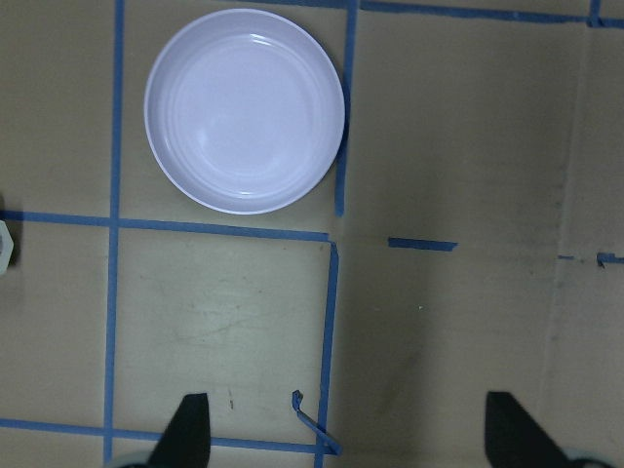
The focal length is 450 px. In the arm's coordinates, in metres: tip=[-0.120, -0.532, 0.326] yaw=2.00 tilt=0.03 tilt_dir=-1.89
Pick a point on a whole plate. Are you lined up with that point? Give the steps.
Whole plate: pixel (245, 109)
Spot straight below the gripper: (332, 262)
Error right in the image: about -0.089 m
Error up in the image: about 0.162 m
Image right, in the arm's axes = (cos(yaw), sin(yaw)) = (cos(2.00), sin(2.00)) = (-0.416, 0.909)
Image up, in the arm's axes = (-sin(yaw), cos(yaw)) = (-0.909, -0.416)
Move = error right * image right + error up * image up = -0.089 * (-0.416, 0.909) + 0.162 * (-0.909, -0.416) = (-0.110, -0.148) m
New position = tip + move = (-0.120, -0.532) + (-0.110, -0.148) = (-0.230, -0.680) m
Length of the move = sqrt((-0.110)^2 + (-0.148)^2) = 0.184 m
Lined up (within 0.02 m)? 0.184 >= 0.02, so no
